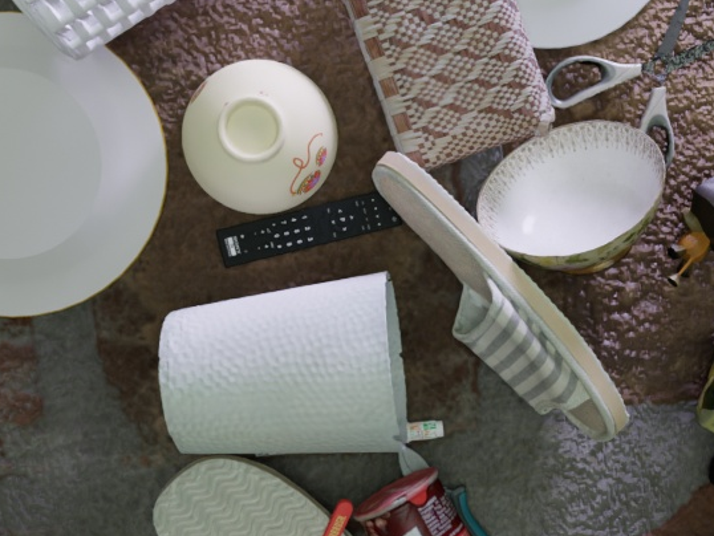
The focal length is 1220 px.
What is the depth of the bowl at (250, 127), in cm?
89.9
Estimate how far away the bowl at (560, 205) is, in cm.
91.6
